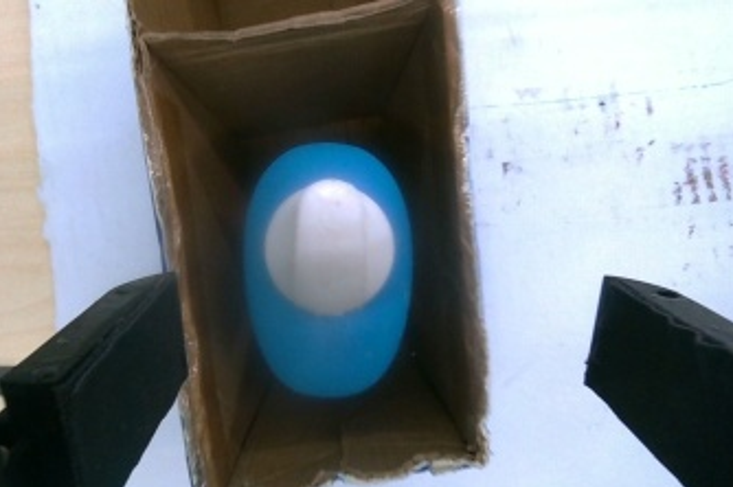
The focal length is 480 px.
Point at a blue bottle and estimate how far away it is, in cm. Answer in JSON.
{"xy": [330, 268], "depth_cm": 11.3}
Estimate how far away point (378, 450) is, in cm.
16.3
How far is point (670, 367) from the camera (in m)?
0.076
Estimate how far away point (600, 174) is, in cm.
30.9
